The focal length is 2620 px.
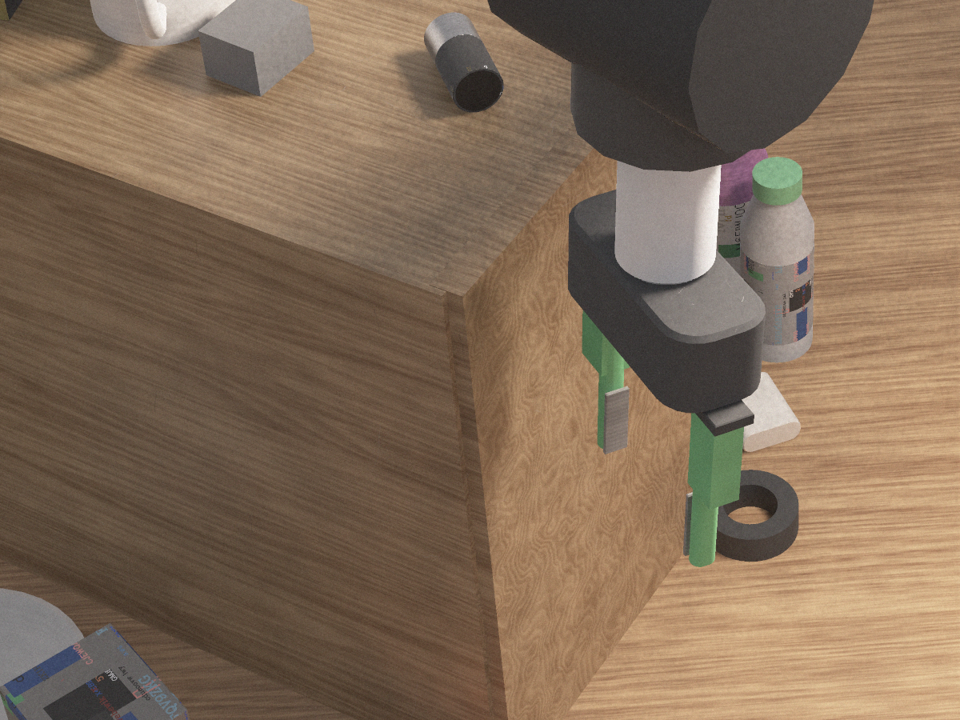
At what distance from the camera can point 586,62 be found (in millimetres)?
1032

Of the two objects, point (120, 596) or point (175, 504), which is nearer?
point (175, 504)

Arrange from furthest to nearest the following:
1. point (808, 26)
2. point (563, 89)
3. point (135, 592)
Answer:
1. point (135, 592)
2. point (563, 89)
3. point (808, 26)

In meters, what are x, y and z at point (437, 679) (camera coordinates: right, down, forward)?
(-0.023, 0.170, 1.392)

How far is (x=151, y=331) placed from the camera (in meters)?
1.328

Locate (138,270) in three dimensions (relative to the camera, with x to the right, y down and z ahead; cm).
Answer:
(-17.0, -4.4, 130.0)

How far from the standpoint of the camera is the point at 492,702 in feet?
4.538

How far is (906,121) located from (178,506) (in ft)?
2.136

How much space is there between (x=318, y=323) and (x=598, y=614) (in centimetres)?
29.5

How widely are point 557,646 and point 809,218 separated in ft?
1.109

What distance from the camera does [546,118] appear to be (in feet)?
4.165

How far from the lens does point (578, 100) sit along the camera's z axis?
1.061m

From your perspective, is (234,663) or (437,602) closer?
(437,602)

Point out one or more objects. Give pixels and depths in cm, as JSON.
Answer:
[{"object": "battery", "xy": [463, 62], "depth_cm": 126.5}, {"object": "bottle", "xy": [780, 257], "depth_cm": 158.8}]

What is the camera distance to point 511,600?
4.392 ft

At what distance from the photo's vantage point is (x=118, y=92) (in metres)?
1.311

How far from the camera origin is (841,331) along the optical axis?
1.665 metres

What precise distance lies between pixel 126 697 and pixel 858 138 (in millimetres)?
778
